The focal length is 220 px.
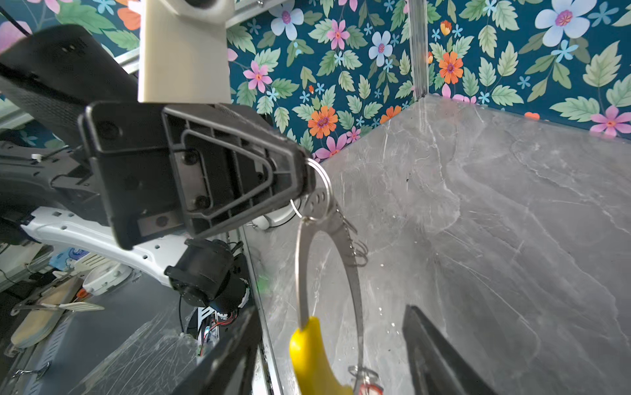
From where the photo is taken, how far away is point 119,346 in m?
0.449

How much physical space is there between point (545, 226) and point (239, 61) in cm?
68.8

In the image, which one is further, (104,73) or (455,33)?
(455,33)

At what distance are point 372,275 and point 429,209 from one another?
170 mm

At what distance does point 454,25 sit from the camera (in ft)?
1.986

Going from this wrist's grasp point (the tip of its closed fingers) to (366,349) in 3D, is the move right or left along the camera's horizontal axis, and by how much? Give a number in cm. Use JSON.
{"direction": "right", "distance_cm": 5.1}

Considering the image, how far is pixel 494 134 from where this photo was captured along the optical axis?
0.525m

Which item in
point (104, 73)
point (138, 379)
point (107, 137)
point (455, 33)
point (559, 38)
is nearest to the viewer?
point (107, 137)

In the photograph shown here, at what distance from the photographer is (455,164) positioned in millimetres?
501

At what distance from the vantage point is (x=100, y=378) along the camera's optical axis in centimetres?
41.5

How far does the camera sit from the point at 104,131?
9.4 cm

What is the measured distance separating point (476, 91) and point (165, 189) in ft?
2.551

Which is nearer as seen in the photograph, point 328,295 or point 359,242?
point 328,295

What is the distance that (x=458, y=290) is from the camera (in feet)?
1.079

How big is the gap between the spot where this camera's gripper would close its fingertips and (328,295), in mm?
317

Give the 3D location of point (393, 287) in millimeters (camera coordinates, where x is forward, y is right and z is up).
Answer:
(361, 102, -149)

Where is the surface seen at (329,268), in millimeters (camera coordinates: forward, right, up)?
(423, -1, -140)

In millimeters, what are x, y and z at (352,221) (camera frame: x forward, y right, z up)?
(484, 47, -64)

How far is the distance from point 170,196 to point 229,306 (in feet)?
1.156

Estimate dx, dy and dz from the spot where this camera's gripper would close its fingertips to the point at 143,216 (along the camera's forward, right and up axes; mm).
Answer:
(18, -95, 38)

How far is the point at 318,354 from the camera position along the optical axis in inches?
3.48

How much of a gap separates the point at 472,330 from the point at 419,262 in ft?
0.355

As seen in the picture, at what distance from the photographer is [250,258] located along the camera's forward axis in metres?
0.506

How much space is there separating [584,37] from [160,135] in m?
0.677

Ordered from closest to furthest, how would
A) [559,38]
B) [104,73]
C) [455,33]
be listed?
[104,73] → [559,38] → [455,33]

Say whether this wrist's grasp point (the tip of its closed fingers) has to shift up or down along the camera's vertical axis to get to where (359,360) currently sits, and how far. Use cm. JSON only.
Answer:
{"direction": "down", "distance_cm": 16.5}
